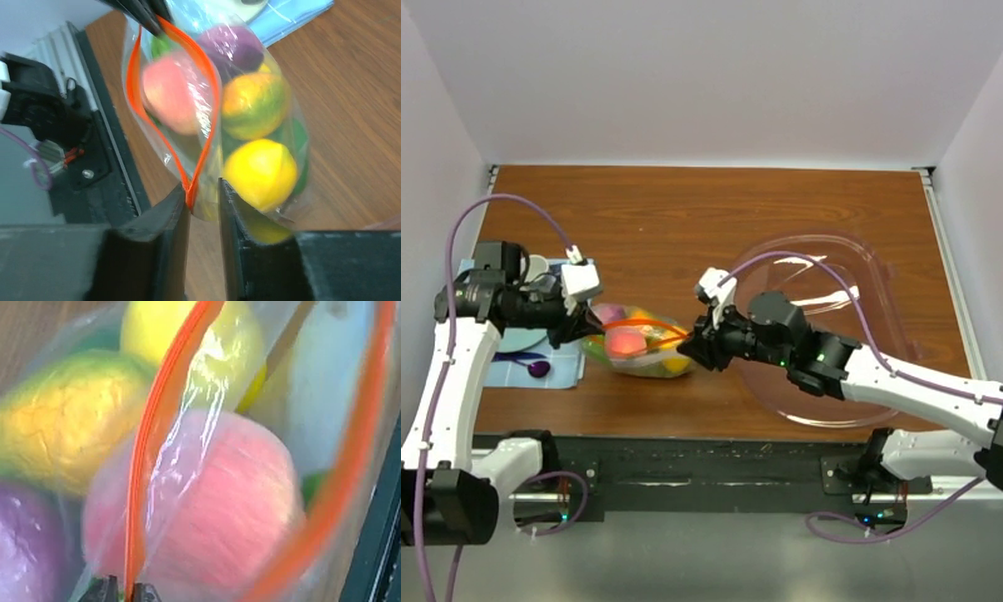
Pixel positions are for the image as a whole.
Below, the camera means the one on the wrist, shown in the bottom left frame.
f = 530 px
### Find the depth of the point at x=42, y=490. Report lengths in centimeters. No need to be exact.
About 20 centimeters

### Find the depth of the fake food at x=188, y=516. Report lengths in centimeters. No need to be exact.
About 16 centimeters

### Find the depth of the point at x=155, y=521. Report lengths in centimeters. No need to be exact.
About 16 centimeters

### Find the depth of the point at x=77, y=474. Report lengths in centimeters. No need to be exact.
About 20 centimeters

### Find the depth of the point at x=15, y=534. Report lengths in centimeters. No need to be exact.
About 19 centimeters

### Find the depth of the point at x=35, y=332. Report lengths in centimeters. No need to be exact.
About 35 centimeters

